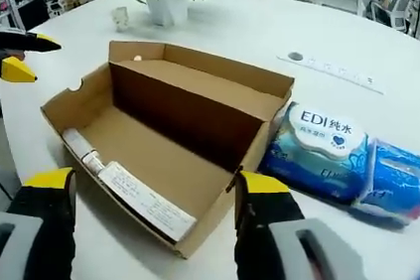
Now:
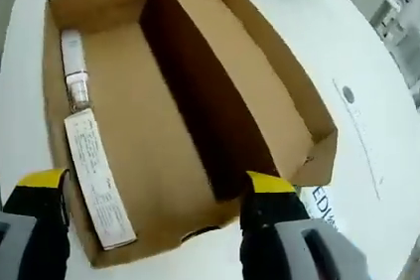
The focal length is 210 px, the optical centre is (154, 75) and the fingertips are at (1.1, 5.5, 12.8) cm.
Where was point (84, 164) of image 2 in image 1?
[128, 193]
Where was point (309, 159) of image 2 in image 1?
[283, 105]
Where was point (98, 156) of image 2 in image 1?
[135, 183]
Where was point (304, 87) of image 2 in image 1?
[256, 74]
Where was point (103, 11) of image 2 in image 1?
[85, 105]
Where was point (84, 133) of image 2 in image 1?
[117, 175]
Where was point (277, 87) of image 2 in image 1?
[236, 87]
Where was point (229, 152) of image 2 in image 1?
[225, 146]
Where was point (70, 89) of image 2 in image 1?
[89, 166]
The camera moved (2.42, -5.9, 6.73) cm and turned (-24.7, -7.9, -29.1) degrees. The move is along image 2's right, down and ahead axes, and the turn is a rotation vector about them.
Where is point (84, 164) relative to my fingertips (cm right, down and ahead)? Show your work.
Same point in image 1: (128, 193)
Lens distortion: large, but it mostly cancels out here
Without the rotation = (128, 193) rotated by (24.7, 7.9, 29.1) degrees = (132, 78)
Shift in y = 78 - 164 = -86 px
Pixels from centre = 78 - 75 = 3 px
Depth = (focal length · move down - pixels from centre · move ahead) / shift = (210 · (-5.9) - 3 · 6.73) / (-86) = (-1239 - 20.19) / (-86) = -1259.19 / (-86) = 14.6 cm
Right of the camera ≈ -5.4 cm
Down from the camera ≈ 6.9 cm
From the fingertips = (right, down, depth) - fingertips = (-5.4, 6.9, 14.6) - (1.1, 5.5, 12.8) = (-6.5, 1.4, 1.8) cm
Would the fingertips close on that exact spot? no
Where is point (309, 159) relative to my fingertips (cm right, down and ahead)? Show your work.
Same point in image 1: (283, 105)
Lens distortion: too large to triangulate
Estimated depth ≈ 16.8 cm
Right of the camera ≈ 16.7 cm
Down from the camera ≈ 9.1 cm
From the fingertips = (right, down, depth) - fingertips = (16.7, 9.1, 16.8) - (1.1, 5.5, 12.8) = (15.6, 3.6, 4.0) cm
Would the fingertips close on that exact spot? no
